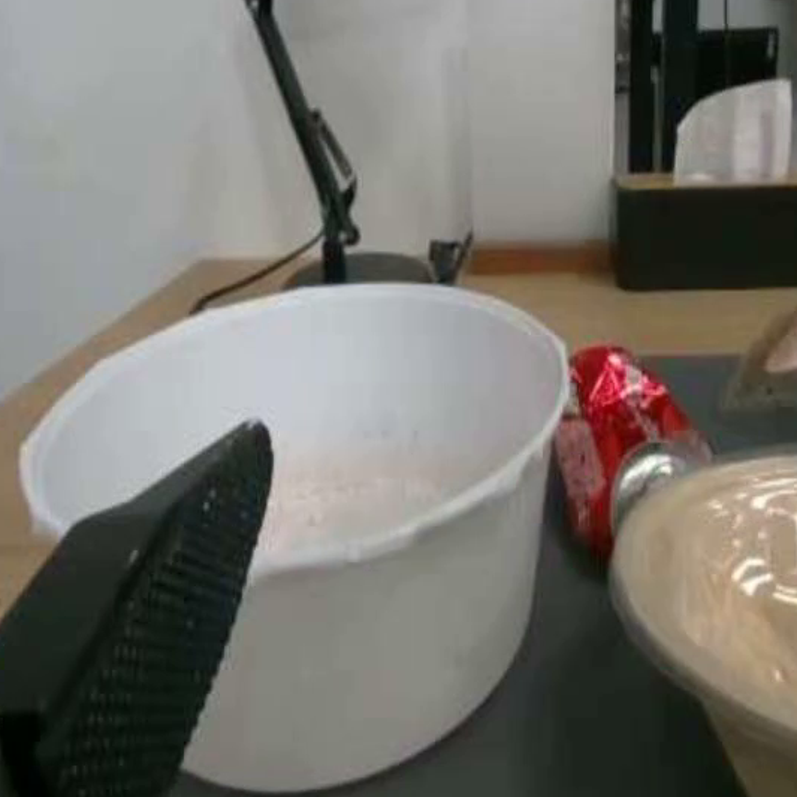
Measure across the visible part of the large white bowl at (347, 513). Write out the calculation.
True size ≈ 22.0 cm
Endpoints: (221, 310), (470, 712)
Apparent size = √((470 - 221)² + (712 - 310)²) = 473 px
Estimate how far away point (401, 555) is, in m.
0.239
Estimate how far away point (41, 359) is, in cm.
91.5
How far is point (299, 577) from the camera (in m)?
0.228
